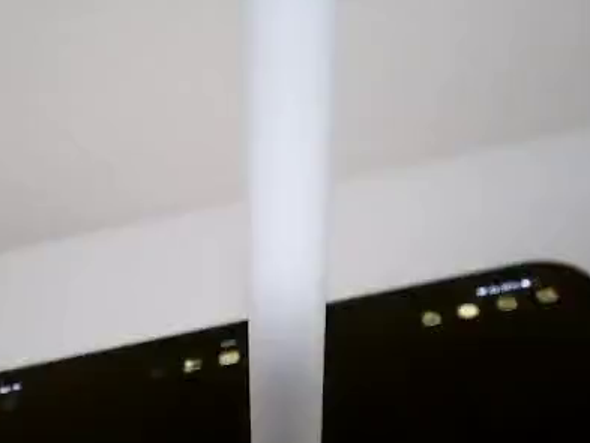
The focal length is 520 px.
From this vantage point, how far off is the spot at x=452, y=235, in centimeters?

19.8 cm

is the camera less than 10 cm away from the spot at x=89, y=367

no

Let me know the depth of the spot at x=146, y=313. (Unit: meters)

0.169 m

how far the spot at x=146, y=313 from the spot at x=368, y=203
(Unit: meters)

0.107 m

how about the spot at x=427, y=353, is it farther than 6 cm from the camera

yes

